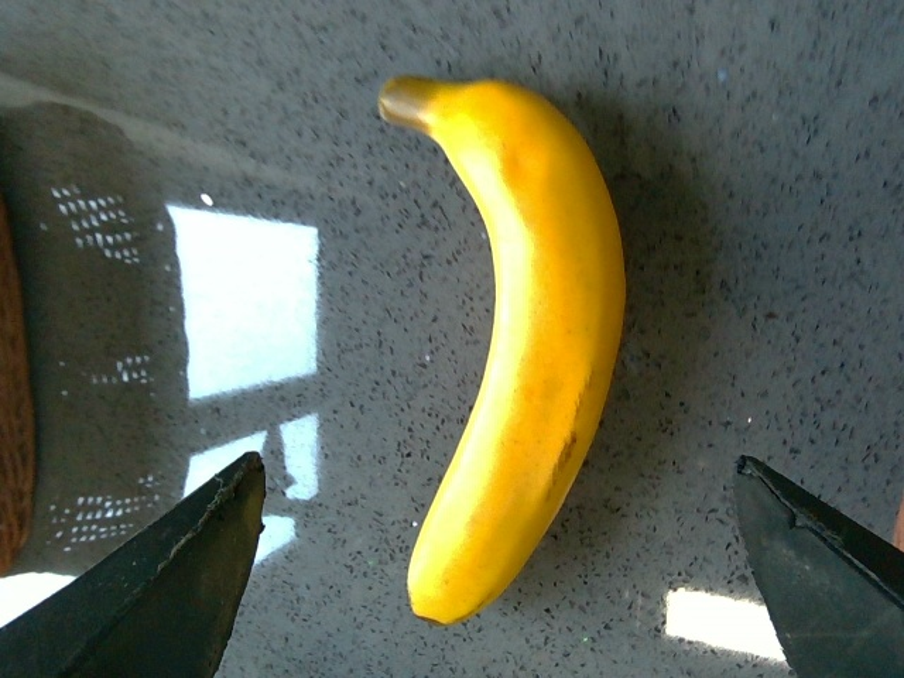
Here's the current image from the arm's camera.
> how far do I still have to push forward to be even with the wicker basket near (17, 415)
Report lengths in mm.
154 mm
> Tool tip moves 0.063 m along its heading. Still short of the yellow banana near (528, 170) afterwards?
yes
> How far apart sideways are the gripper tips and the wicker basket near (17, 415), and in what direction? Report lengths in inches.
9.2 in to the left
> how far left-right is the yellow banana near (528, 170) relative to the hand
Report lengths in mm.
14 mm to the right
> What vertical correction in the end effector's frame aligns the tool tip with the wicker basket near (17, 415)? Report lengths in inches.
4.2 in down
